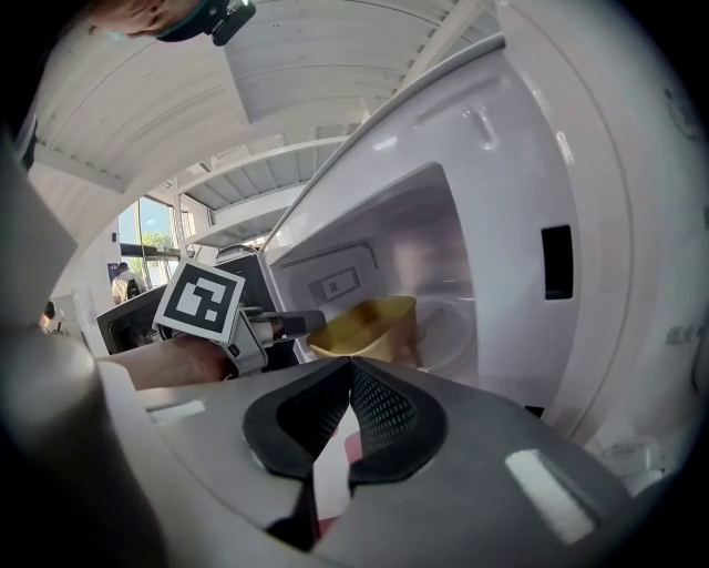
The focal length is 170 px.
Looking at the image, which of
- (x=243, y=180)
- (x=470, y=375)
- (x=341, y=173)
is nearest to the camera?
(x=341, y=173)

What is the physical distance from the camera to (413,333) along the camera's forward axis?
231mm

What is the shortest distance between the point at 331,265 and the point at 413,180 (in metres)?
0.31

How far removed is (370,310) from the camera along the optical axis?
30.7cm

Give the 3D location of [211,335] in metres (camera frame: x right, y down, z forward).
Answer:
(-0.114, 0.045, 0.107)

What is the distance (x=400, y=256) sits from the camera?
0.40 m

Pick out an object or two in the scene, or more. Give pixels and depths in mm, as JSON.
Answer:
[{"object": "container", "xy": [371, 323], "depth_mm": 300}]

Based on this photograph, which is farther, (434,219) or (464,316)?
(434,219)

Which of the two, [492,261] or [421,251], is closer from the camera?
[492,261]

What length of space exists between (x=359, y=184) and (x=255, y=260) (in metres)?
0.25

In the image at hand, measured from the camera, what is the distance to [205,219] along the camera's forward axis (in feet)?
4.31

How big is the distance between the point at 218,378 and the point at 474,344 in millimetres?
296

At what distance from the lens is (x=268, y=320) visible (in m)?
0.17

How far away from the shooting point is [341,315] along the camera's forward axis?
0.920 ft

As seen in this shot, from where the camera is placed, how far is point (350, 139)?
68 millimetres

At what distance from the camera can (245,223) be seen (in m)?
1.02

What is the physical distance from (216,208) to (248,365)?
6.389ft

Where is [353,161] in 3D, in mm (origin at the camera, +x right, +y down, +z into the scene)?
(1, -61, 76)
